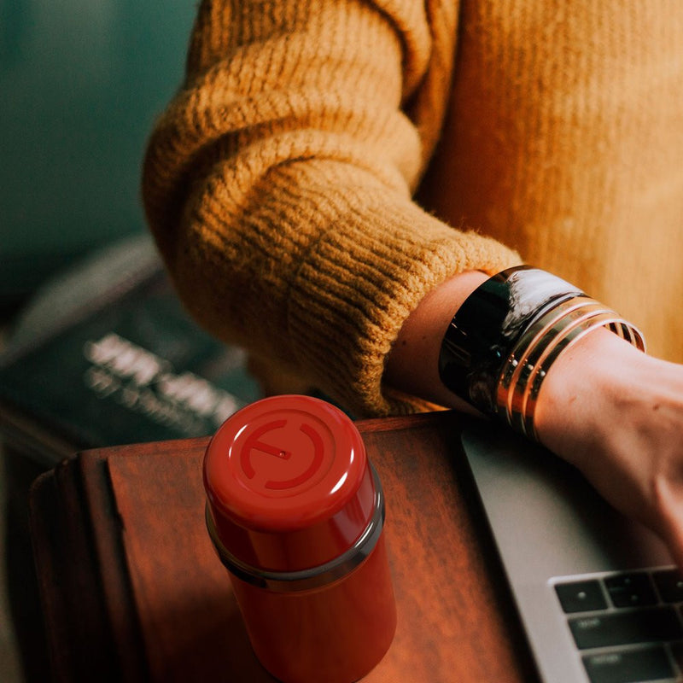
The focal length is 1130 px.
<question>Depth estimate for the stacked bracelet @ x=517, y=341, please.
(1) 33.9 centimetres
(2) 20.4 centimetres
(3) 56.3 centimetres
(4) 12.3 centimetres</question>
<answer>(3) 56.3 centimetres</answer>
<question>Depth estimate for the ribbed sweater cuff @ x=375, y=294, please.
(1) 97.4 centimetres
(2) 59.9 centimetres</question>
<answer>(2) 59.9 centimetres</answer>
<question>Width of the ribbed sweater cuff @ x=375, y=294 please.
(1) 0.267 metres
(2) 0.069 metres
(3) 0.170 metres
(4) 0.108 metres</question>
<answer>(4) 0.108 metres</answer>
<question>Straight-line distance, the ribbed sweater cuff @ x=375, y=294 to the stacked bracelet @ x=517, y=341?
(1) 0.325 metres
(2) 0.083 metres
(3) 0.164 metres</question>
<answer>(2) 0.083 metres</answer>
